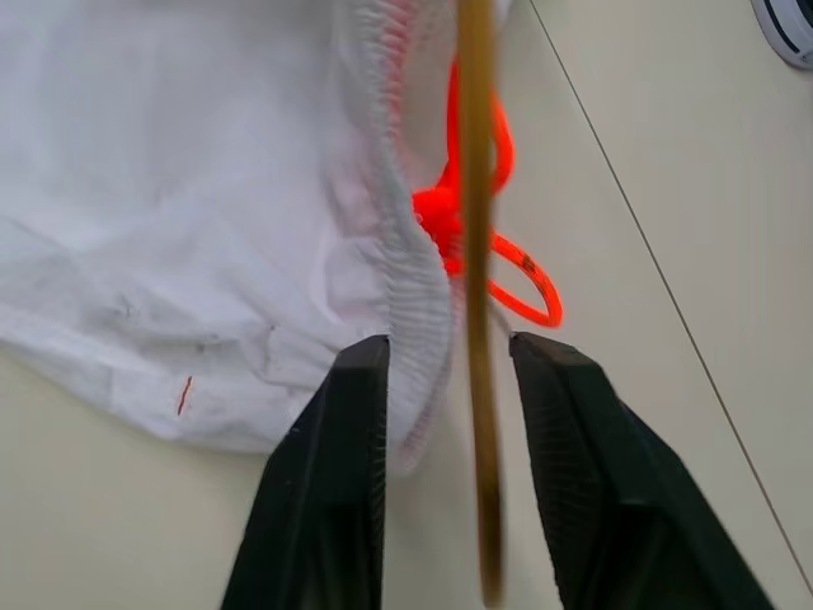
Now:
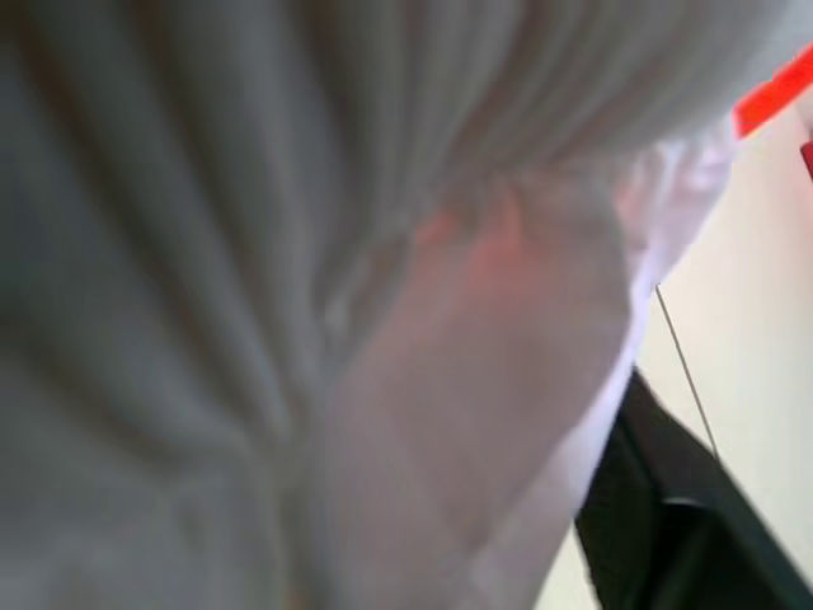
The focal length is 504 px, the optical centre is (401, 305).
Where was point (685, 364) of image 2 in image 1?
[746, 469]
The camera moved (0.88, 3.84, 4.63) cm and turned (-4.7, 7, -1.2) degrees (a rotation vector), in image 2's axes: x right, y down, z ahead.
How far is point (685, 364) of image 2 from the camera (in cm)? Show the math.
Match in image 1: (746, 469)
Lens distortion: small
Without the rotation = (746, 469) rotated by (4.7, -7, 1.2) degrees = (653, 421)
Shift in y = 421 - 364 = 57 px
Pixels from centre = 421 - 305 = 116 px
Depth = (focal length · move down - pixels from centre · move ahead) / shift = (504 · 3.84 - 116 · 4.63) / 57 = (1935.36 - 537.08) / 57 = 1398.28 / 57 = 24.5 cm
